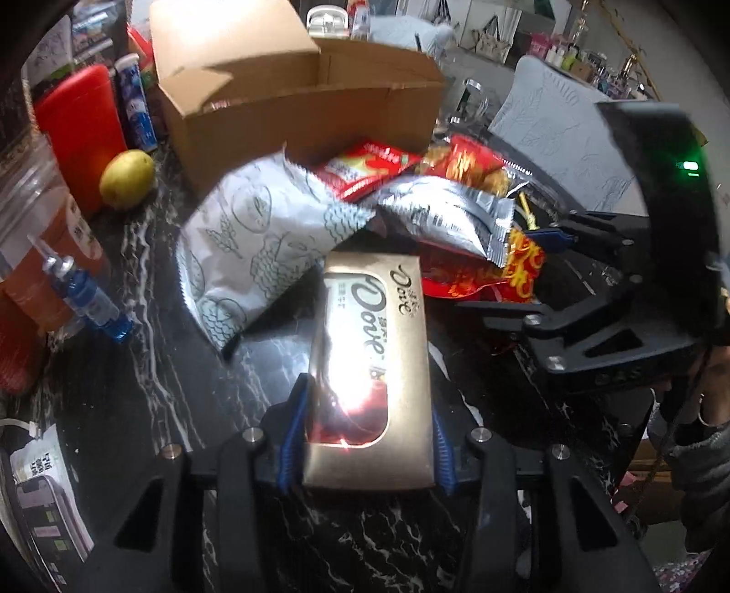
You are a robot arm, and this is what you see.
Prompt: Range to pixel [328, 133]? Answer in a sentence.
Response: That's 16.9 cm.

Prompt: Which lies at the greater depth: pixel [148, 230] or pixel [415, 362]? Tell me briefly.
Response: Pixel [148, 230], I'd say.

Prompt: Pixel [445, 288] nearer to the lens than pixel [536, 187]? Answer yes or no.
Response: Yes.

